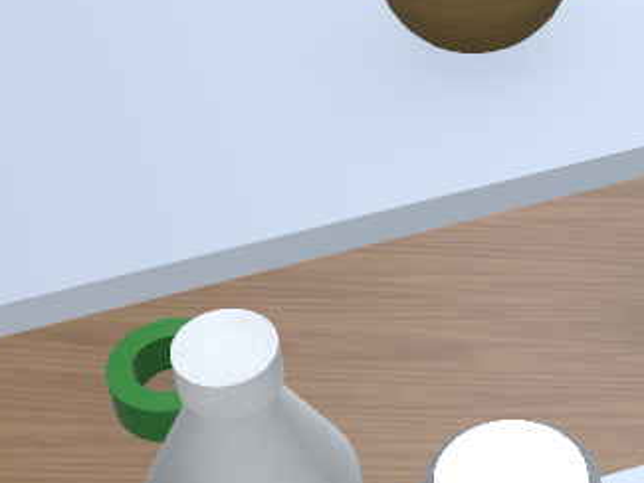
| the surface at (16,200) to the surface at (207,474) straight line | 14 cm. |
| camera-to-surface at (207,474) distance | 51 cm. |
| depth at the surface at (151,390) | 74 cm. |
| the surface at (16,200) distance to camera | 39 cm. |
| Distance (the surface at (306,185), the surface at (151,390)) | 37 cm. |
| farther from viewpoint the surface at (173,432) vs the surface at (306,185) | The surface at (173,432). |
| the surface at (280,141) camera range | 40 cm. |
| the surface at (149,200) to the surface at (173,432) dist | 15 cm. |
